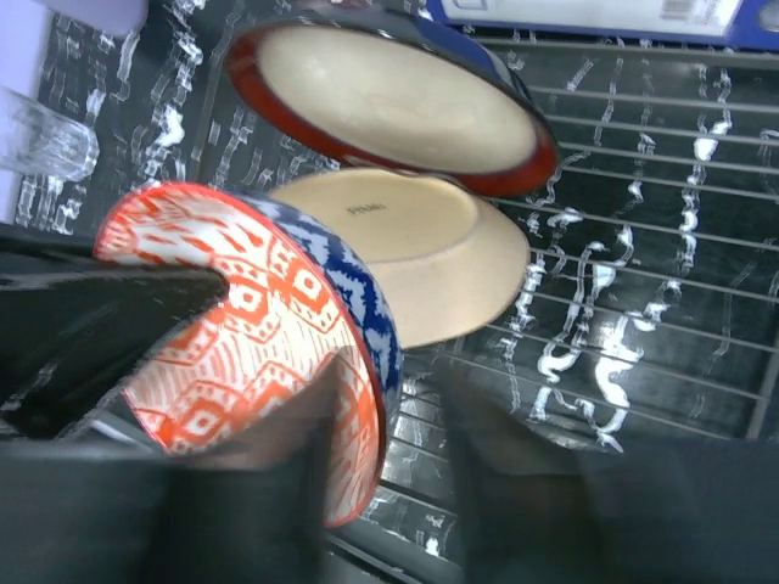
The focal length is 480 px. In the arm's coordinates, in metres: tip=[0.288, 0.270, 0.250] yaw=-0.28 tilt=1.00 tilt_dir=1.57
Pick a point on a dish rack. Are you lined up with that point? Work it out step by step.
Dish rack: at (639, 329)
Spot straight below the gripper: (512, 340)
Gap right in the image ~ 0.088 m
Gap up in the image ~ 0.008 m
Image right, in the arm's axes = (cos(yaw), sin(yaw)) = (cos(-0.28), sin(-0.28)) = (0.961, -0.276)
Image up, in the arm's axes = (-sin(yaw), cos(yaw)) = (0.276, 0.961)
Move = gap right * image right + gap up * image up = 0.088 * (0.961, -0.276) + 0.008 * (0.276, 0.961) = (0.087, -0.017) m
Goal = tip + move = (0.288, 0.270) + (0.087, -0.017) = (0.375, 0.253) m
Distance to move = sqrt(0.087**2 + (-0.017)**2) = 0.089 m
Lined up (within 0.02 m)? 0.089 >= 0.02, so no
